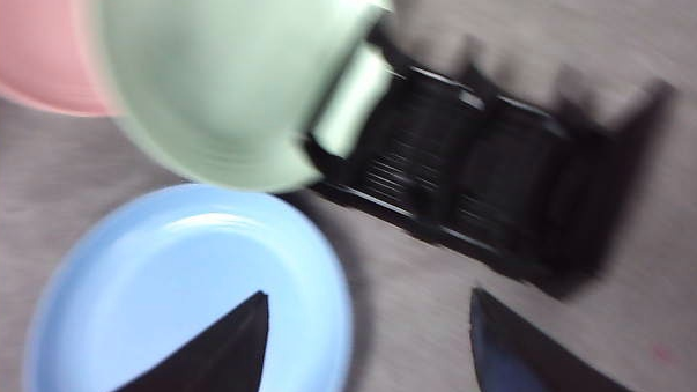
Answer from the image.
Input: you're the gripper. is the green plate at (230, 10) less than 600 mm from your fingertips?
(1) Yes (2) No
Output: (1)
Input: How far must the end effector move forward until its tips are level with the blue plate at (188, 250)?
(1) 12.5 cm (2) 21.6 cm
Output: (2)
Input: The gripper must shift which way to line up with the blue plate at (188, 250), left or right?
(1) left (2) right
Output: (1)
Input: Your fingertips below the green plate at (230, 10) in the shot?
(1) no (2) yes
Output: (2)
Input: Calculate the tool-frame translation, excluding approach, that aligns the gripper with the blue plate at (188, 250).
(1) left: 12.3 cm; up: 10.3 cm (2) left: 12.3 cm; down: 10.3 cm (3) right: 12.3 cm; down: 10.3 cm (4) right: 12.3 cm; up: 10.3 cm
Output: (2)
